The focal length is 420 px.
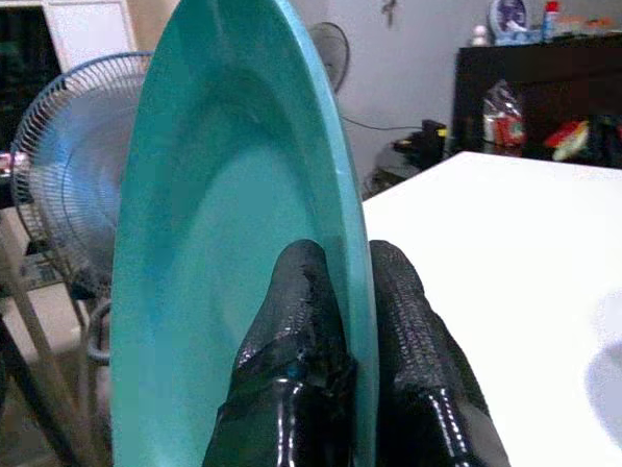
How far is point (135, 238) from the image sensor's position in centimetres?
20.4

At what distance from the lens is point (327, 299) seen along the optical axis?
0.070m

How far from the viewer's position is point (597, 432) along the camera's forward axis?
28.0 centimetres

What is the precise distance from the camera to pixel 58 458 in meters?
1.038

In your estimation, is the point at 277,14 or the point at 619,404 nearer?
the point at 277,14

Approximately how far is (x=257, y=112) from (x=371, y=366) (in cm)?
8.8

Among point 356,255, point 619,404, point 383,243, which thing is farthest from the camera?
point 619,404

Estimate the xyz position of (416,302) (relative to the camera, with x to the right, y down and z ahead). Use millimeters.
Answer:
(18, 12, 71)

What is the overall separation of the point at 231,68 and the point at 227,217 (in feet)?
0.166

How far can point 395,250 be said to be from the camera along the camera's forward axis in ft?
0.285

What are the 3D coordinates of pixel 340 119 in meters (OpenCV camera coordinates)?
(0.005, -0.019, 0.070)

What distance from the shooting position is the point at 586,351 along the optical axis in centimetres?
34.6

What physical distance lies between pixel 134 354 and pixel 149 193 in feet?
0.254

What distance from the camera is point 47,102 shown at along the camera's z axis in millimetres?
675

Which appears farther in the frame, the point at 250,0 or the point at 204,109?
the point at 204,109

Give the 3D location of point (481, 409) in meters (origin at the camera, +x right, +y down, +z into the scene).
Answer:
(0.023, 0.024, 0.058)

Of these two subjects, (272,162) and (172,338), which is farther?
(172,338)

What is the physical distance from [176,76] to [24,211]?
0.704 metres

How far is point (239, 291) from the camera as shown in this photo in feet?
0.466

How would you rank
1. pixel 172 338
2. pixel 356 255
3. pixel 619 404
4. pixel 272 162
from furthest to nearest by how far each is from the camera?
pixel 619 404
pixel 172 338
pixel 272 162
pixel 356 255

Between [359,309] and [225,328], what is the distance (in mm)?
100

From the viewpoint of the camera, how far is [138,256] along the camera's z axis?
0.205m

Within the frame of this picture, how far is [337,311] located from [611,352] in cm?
36.8
